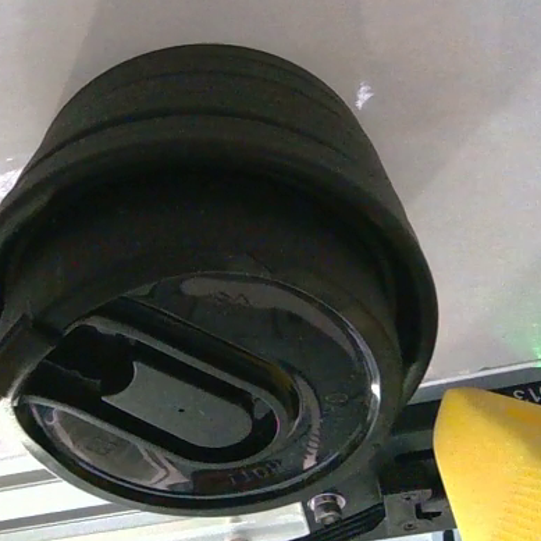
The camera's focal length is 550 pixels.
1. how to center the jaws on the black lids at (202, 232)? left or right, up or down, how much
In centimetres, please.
Left: 0.1 cm / up: 3.3 cm.
